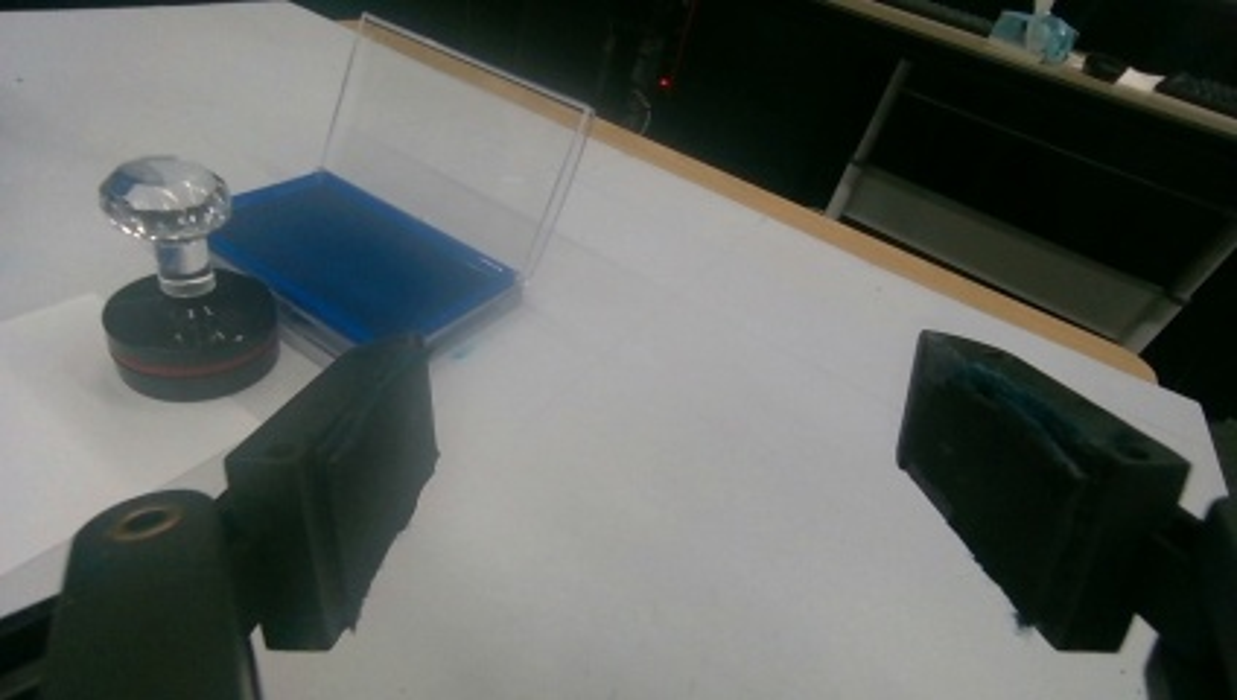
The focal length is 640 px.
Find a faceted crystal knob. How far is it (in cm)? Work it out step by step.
Location: (164, 199)
Edges: (147, 241), (225, 184)
Apparent size = sqrt((225 - 147)^2 + (241 - 184)^2) = 97 px
Actual size: about 2.9 cm
Distance = focal length * actual size / apparent size = 640 * 2.9 / 97 = 19.1 cm
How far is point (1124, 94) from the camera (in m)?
1.053
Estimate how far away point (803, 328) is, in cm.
34.5
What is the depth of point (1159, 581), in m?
0.062
